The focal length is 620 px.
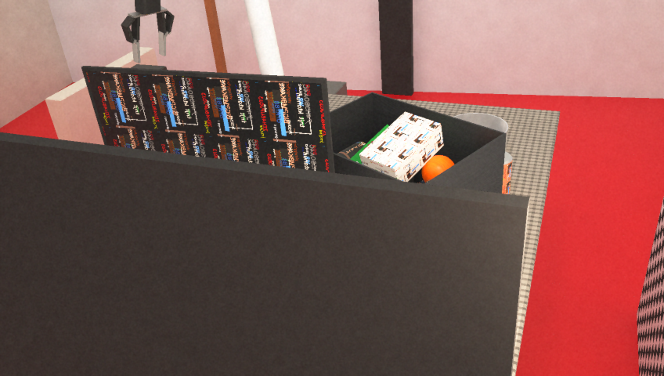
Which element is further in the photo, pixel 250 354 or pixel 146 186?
pixel 250 354

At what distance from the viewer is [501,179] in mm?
1417

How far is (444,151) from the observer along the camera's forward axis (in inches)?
59.53

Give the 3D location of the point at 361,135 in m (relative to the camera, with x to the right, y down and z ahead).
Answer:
(0.077, -0.137, 1.640)

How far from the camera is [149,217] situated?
76.2 cm

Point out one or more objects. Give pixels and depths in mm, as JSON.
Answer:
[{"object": "box", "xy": [404, 146], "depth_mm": 1326}]

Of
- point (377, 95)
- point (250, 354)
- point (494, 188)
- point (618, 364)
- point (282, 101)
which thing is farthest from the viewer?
point (618, 364)

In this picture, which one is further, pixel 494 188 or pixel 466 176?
pixel 494 188

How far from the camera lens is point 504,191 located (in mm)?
1513

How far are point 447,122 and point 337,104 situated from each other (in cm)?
70.9

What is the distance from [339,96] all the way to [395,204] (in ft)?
5.22

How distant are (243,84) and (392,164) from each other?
0.34 metres

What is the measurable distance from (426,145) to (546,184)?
425 mm

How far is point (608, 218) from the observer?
2.72 meters

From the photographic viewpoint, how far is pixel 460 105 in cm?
203.1

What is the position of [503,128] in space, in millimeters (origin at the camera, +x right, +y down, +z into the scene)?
(470, -162, 1701)

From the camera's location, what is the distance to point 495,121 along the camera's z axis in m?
1.73

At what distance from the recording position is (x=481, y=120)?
1.75 m
